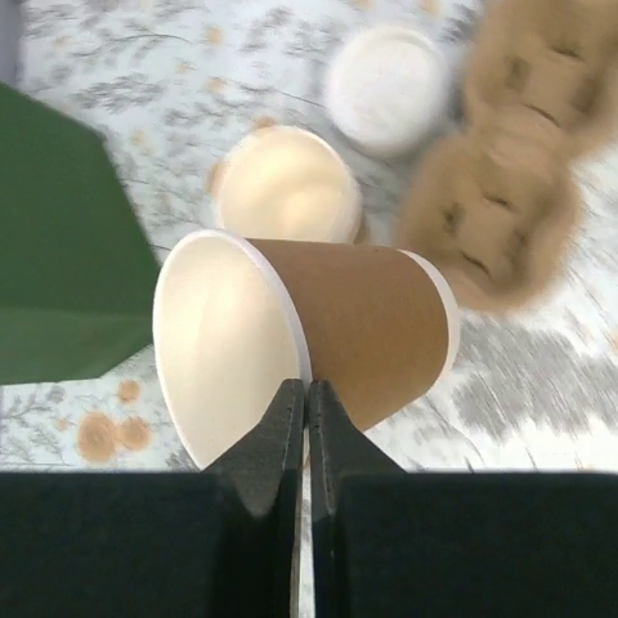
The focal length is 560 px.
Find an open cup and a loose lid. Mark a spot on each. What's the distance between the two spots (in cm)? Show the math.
Open cup: pixel (352, 335), depth ≈ 16.2 cm
Loose lid: pixel (386, 90), depth ≈ 40.9 cm
Gap across the image ≈ 17.7 cm
Depth gap = 40.9 − 16.2 = 24.7 cm
Distance = √(gap across the image² + depth gap²) = √(17.7² + 24.7²) = 30.4 cm
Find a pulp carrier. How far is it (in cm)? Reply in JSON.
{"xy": [518, 142], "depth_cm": 34.1}
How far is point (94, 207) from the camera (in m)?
0.453
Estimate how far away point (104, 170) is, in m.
0.506
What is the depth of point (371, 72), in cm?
41.3
